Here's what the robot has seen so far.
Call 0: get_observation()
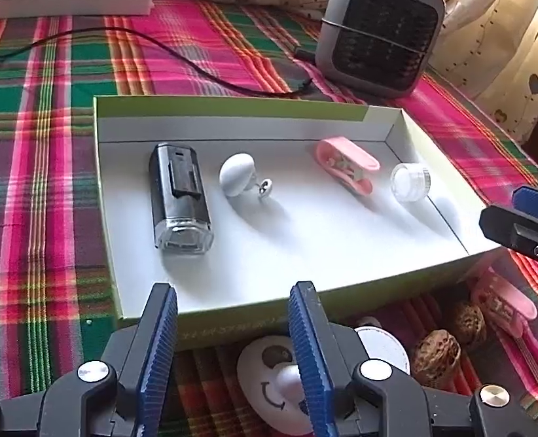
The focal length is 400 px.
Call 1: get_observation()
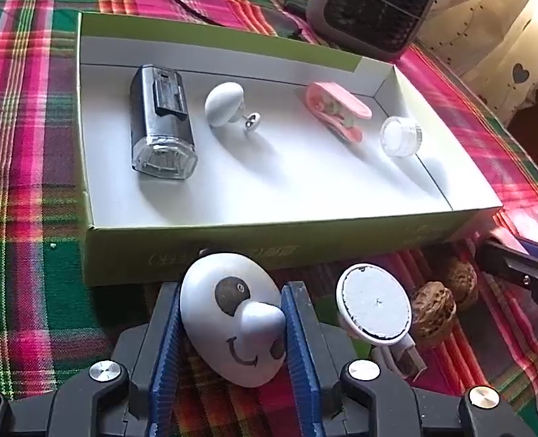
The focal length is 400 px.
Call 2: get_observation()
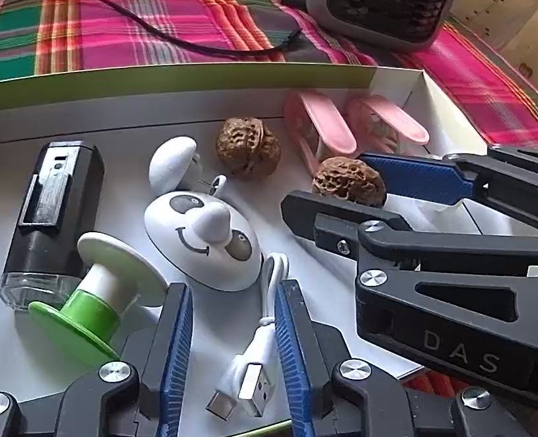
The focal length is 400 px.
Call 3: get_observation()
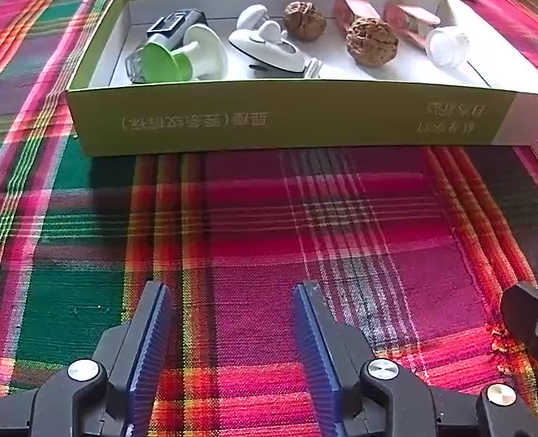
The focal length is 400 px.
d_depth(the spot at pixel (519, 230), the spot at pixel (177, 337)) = 3.5 cm
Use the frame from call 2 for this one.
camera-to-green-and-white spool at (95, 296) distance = 10.8 cm
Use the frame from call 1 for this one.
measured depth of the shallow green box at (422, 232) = 20.1 cm
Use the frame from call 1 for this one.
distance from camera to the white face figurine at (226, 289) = 11.0 cm
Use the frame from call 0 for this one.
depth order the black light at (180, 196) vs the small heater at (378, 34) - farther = the small heater
